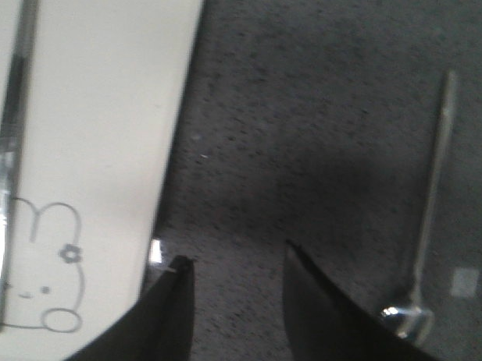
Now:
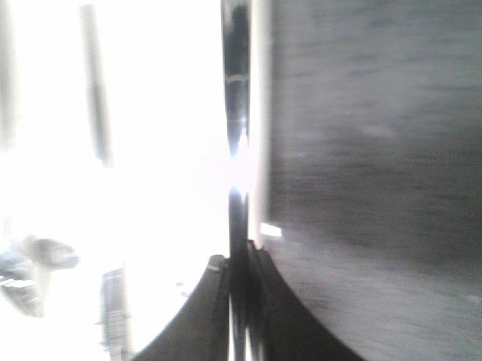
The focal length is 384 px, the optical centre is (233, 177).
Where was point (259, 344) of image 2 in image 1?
on the gripper
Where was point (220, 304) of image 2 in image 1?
on the gripper
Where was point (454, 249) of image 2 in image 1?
[292, 210]
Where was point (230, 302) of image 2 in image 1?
on the gripper
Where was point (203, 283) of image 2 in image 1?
on the gripper
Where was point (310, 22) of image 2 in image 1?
[195, 32]
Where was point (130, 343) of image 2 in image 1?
[7, 317]
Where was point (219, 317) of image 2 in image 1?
on the gripper
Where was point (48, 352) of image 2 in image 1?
out of view
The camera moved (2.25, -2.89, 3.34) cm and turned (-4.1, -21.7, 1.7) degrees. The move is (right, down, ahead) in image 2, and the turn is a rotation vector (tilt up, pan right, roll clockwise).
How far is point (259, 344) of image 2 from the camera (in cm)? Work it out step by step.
In image 1: it moves with the camera, so can't triangulate
Depth by eye ~ 6.9 cm
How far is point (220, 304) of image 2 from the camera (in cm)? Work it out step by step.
In image 1: it moves with the camera, so can't triangulate
Depth by eye ~ 8.4 cm
